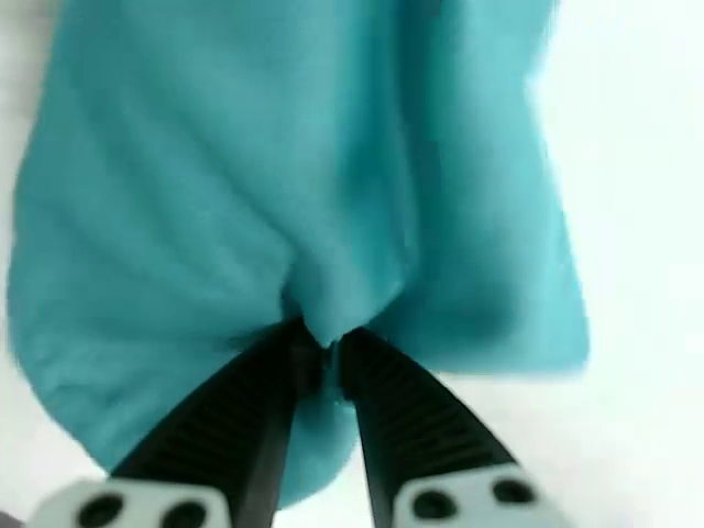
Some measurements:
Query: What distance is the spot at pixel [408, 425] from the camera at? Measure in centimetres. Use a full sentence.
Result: Along the camera's viewing axis, the spot at pixel [408, 425] is 9.0 cm out.
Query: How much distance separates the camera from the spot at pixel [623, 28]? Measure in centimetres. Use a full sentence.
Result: The depth of the spot at pixel [623, 28] is 11.3 cm.
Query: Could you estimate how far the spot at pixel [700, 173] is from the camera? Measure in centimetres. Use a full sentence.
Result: Seen from the camera, the spot at pixel [700, 173] lies at a depth of 12.0 cm.
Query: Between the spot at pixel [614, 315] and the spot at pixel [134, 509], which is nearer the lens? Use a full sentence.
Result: Checking the spot at pixel [134, 509] against the spot at pixel [614, 315], the one with less depth is the spot at pixel [134, 509].
